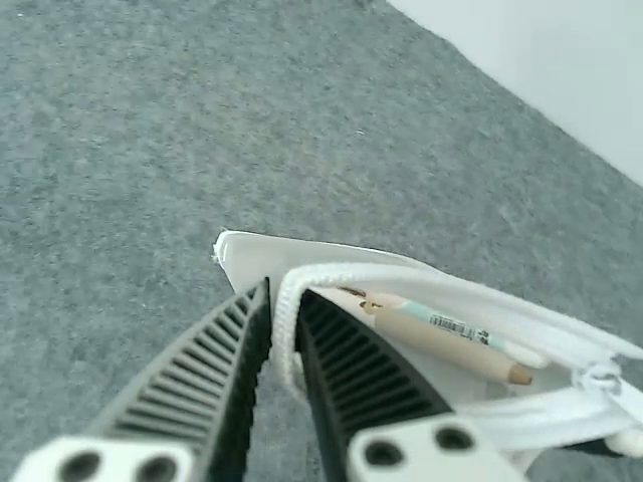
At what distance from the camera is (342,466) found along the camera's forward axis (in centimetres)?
7.6

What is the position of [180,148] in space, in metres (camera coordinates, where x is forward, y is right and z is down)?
(0.316, -0.098, -0.067)

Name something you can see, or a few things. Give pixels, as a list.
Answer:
- stowed pen (442,325)
- pouch (342,259)

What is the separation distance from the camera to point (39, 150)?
29.2 centimetres

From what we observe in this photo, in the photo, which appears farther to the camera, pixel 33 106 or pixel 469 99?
pixel 469 99

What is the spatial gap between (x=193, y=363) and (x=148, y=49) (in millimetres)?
310

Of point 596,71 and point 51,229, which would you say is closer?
point 51,229

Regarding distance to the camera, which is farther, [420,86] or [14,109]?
[420,86]

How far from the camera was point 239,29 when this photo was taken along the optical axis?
36.3 centimetres

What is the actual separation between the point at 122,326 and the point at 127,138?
129mm

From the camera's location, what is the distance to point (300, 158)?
33.7 centimetres

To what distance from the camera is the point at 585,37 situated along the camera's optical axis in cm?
36.0

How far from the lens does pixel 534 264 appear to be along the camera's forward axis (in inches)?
13.74

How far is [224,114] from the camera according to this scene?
33.4cm

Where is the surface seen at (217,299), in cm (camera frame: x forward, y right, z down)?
(28.5, -6.5, 3.5)

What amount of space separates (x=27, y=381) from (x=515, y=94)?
42.6cm

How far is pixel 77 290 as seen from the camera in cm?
26.9

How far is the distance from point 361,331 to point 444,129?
30.8 centimetres
